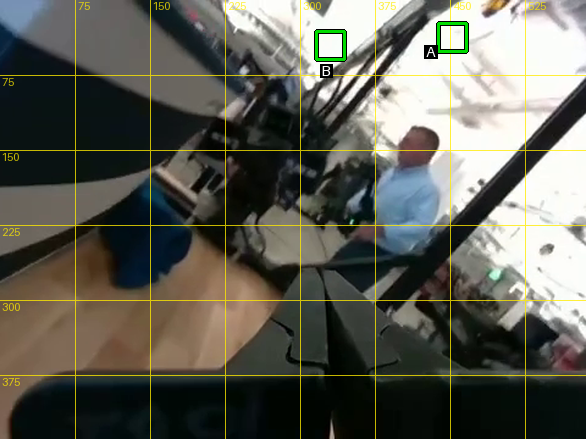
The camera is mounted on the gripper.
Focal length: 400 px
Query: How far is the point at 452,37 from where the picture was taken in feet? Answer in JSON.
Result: {"answer_ft": 13.6}
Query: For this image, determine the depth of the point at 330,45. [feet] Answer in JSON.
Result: {"answer_ft": 13.8}
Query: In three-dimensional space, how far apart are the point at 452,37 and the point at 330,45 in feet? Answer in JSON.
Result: {"answer_ft": 4.2}
